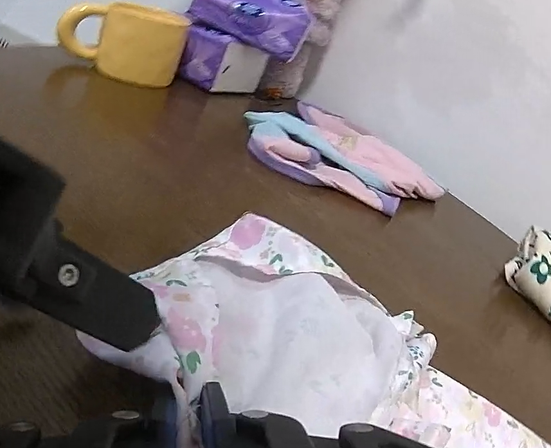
Roughly how far is the pink floral cotton garment at (304, 329) from the brown wooden table at (76, 150) in the actual scene? In cm, please. -> 21.8 cm
closest to cam between the point at (367, 396) and the brown wooden table at (76, 150)? -> the point at (367, 396)
Need to know the nearer one: the pink floral cotton garment at (304, 329) or the point at (124, 188). -> the pink floral cotton garment at (304, 329)
Give me the range from the camera to the point at (159, 112). In cm, please. -> 44.0 cm
From the camera, how far is the point at (245, 304)? In cm, please. -> 18.7 cm
Is the point at (519, 61) farther from the camera than the point at (498, 363)? Write 1 for yes and 0 for no. -> 1
